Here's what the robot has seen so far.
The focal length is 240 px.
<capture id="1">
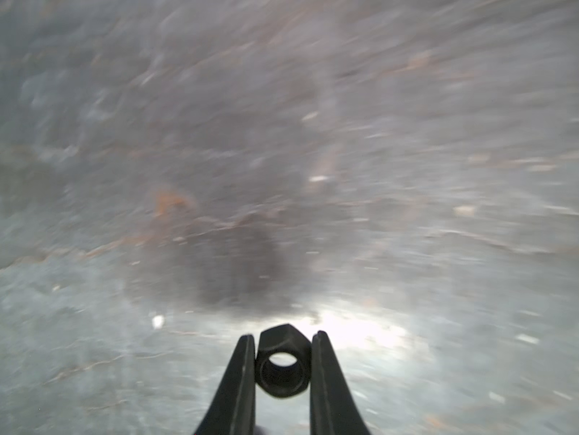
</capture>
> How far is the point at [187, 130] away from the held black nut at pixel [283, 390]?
112 millimetres
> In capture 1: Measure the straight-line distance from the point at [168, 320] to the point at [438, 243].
145 millimetres
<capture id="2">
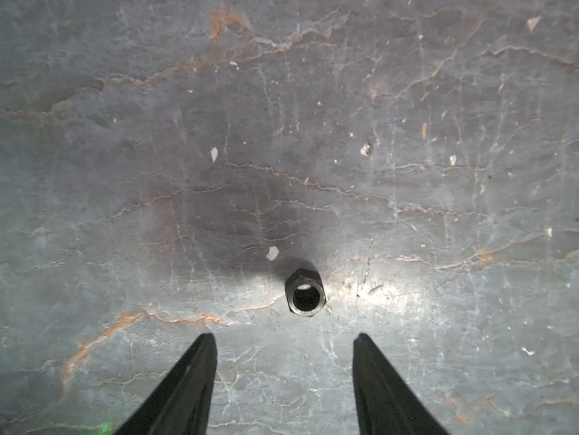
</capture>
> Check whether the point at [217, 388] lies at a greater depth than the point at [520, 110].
Yes
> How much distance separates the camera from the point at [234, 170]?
129 millimetres
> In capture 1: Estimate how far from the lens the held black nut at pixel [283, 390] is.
90 millimetres
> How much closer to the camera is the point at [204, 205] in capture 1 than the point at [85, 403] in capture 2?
37 millimetres
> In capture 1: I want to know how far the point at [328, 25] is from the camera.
112 millimetres
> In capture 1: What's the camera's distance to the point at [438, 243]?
128 millimetres
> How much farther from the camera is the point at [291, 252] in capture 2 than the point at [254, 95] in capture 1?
25 millimetres
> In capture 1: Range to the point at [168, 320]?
126 millimetres
